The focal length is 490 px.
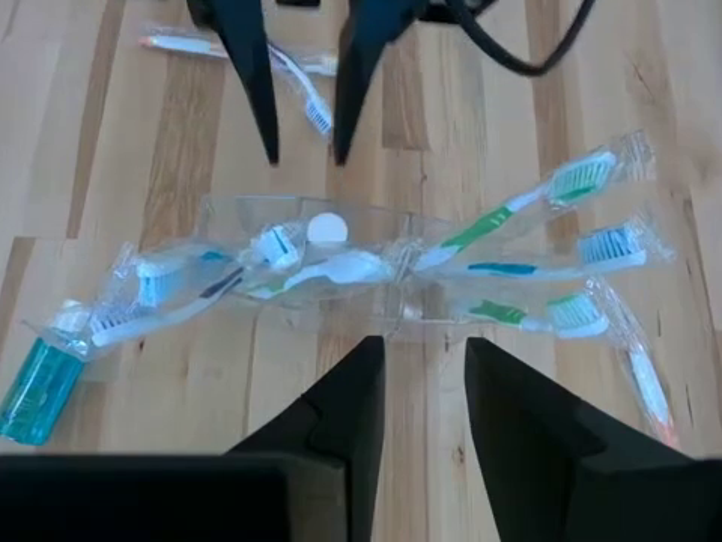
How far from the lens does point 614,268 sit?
192 millimetres

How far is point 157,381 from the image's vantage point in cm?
33.3

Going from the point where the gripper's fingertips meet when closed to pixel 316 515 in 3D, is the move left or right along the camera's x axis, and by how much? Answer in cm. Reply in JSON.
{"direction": "left", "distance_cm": 1.9}

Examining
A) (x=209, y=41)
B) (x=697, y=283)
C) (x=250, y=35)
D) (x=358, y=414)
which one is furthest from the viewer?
(x=209, y=41)

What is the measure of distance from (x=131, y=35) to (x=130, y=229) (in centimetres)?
17.1

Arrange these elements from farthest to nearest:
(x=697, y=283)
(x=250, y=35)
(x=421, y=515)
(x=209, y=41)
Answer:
(x=209, y=41), (x=697, y=283), (x=421, y=515), (x=250, y=35)

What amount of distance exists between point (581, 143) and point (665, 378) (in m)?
0.199

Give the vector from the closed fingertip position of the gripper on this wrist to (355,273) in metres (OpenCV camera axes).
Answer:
(-0.017, -0.018, 0.084)

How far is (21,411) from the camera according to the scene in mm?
305

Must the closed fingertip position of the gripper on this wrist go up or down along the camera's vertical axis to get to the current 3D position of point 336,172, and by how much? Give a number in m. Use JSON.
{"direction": "up", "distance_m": 0.096}

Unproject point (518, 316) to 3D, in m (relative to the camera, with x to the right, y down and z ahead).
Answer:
(0.078, 0.023, 0.240)

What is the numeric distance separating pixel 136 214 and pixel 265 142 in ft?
0.641

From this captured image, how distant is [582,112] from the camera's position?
41.3 cm

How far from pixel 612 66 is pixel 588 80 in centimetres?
3.0

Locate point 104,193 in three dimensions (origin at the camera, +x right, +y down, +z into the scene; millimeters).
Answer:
(-189, -57, 368)

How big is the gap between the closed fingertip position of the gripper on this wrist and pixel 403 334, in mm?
244

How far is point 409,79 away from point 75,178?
0.273 metres

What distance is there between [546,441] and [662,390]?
0.354m

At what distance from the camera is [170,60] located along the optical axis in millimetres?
403

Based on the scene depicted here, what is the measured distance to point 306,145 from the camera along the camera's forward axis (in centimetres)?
38.9

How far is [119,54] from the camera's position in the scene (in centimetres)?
40.1

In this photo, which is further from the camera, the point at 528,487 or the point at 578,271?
the point at 578,271

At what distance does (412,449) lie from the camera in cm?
33.0

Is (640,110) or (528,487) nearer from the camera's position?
(528,487)

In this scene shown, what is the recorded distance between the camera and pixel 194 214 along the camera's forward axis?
368 mm

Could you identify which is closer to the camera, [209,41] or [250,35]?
[250,35]

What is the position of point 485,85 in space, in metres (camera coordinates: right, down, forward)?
(0.107, -0.159, 0.415)
